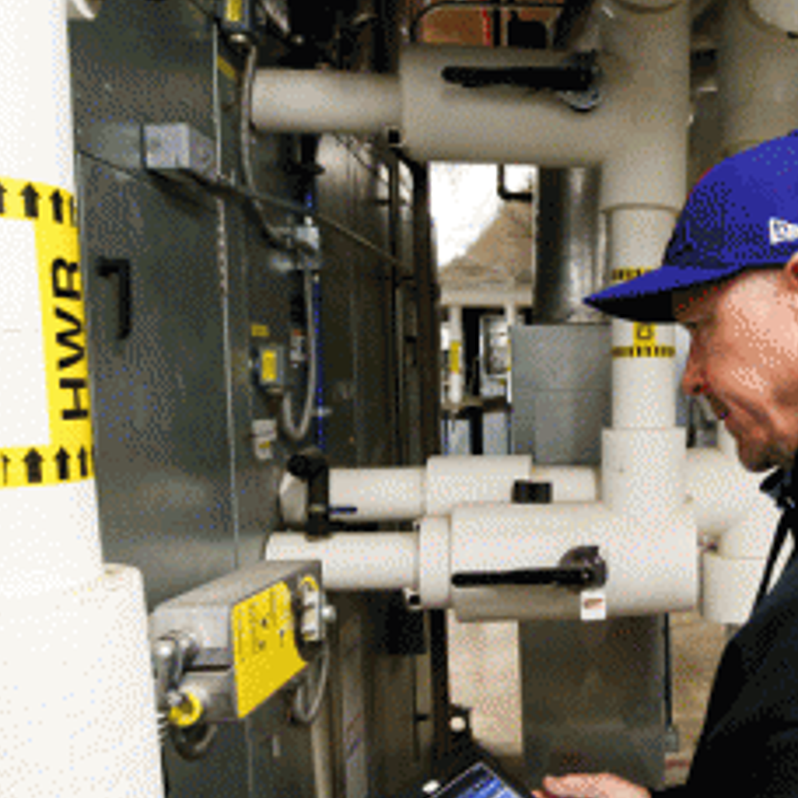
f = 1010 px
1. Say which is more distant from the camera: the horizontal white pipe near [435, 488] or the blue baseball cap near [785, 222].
the horizontal white pipe
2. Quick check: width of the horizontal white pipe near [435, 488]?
7.6 centimeters
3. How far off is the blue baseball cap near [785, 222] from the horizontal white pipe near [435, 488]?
87.8 centimeters
